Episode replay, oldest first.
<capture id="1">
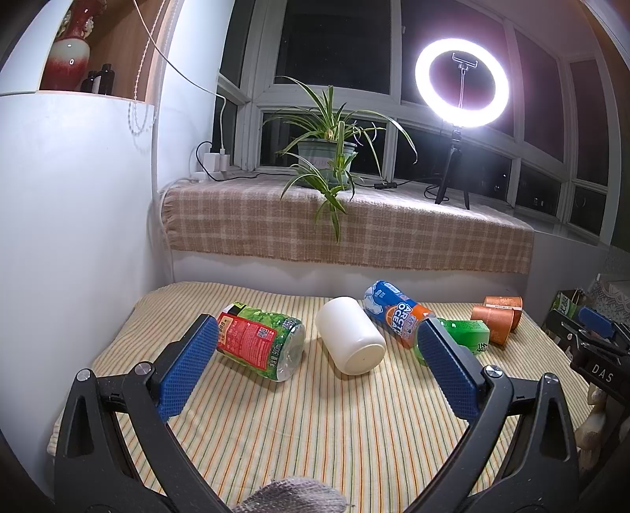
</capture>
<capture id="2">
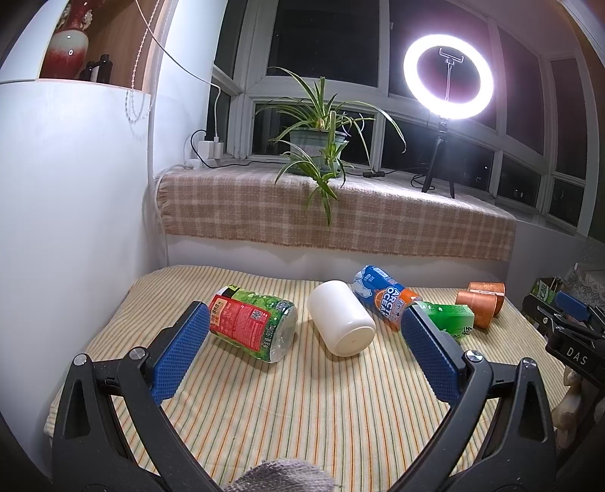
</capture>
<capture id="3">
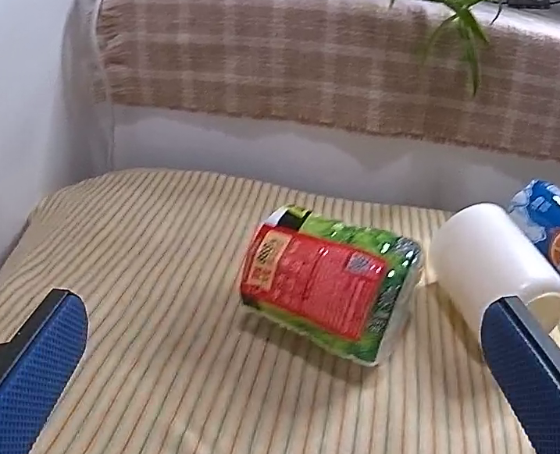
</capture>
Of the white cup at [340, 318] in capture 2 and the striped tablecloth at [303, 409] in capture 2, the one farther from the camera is the white cup.
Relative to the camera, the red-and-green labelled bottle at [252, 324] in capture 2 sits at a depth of 24.8 cm.
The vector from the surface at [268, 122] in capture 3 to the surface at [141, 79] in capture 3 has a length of 14.5 cm.
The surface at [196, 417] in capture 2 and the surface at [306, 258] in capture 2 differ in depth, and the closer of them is the surface at [196, 417] in capture 2.
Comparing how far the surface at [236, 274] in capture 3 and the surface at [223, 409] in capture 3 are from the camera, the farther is the surface at [236, 274] in capture 3.
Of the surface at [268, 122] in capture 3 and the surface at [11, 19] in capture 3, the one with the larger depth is the surface at [268, 122] in capture 3.
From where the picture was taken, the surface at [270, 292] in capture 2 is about 42.4 cm away.
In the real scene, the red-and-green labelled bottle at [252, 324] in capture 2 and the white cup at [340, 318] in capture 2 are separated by 11.0 cm, point to point.
